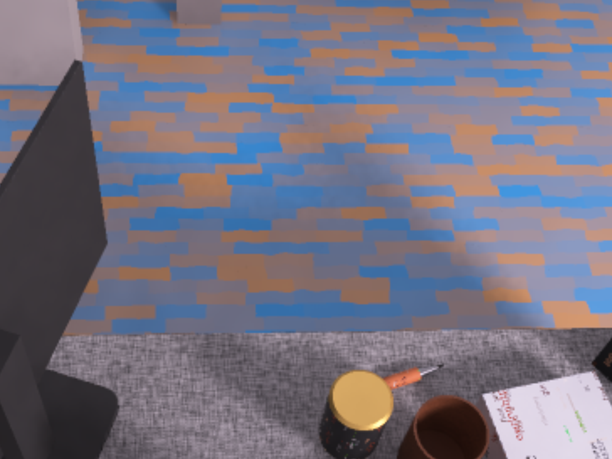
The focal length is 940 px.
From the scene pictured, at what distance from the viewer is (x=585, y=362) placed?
4.066ft

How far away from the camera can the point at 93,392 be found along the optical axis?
1.136m

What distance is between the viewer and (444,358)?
4.006 feet

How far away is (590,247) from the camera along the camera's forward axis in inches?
82.57

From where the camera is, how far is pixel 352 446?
108.3 centimetres

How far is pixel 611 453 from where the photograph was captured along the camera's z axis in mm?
1108

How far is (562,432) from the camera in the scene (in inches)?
43.94
